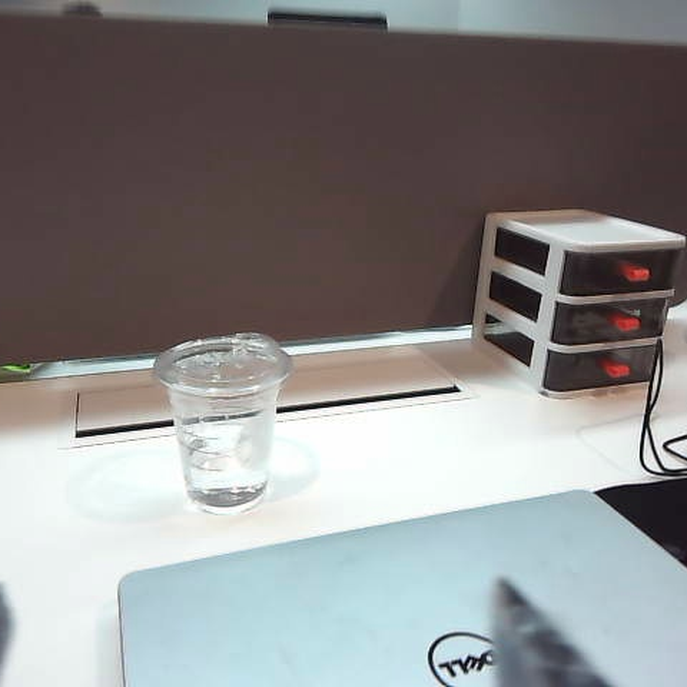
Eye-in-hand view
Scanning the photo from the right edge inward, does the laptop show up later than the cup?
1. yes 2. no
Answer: 2.
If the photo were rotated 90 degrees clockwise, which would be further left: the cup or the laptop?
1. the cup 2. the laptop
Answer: 2.
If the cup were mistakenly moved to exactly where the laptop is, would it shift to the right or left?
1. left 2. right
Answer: 2.
